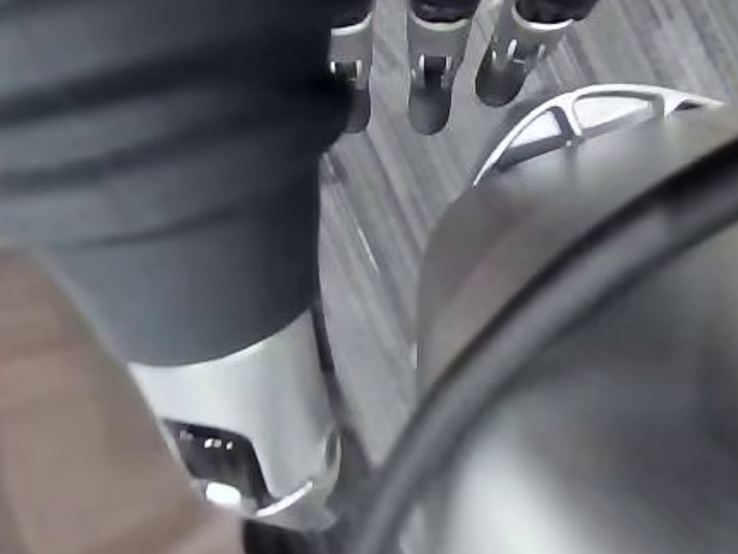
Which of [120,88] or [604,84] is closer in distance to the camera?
[120,88]

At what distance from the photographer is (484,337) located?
5.9 cm

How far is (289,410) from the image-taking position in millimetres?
73

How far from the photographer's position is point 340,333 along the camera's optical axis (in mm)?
743

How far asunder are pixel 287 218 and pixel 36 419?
47.7 centimetres

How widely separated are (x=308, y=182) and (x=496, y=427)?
38 millimetres

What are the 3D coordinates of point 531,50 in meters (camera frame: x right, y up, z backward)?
(0.045, 0.063, -0.142)

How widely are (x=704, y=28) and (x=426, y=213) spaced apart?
345 mm

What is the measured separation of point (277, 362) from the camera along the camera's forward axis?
0.068 meters

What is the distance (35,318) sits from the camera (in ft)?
1.529

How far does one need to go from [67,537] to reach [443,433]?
0.473m

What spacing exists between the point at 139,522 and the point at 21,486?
0.357ft

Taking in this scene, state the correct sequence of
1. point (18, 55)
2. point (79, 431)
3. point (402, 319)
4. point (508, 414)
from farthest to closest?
point (402, 319) > point (79, 431) > point (508, 414) > point (18, 55)

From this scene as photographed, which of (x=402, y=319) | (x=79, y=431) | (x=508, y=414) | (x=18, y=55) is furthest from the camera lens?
(x=402, y=319)

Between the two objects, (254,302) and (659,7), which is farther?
(659,7)

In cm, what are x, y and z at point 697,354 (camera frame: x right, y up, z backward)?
(3.4, -0.8, -5.5)

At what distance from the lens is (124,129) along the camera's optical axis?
0.048 m

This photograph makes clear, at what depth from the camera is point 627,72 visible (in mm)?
553

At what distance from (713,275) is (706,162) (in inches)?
0.70

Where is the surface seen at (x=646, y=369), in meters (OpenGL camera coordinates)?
(0.029, -0.010, -0.055)

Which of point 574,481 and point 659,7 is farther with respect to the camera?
point 659,7

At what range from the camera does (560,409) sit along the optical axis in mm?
61

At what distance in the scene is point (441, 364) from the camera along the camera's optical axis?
0.230ft
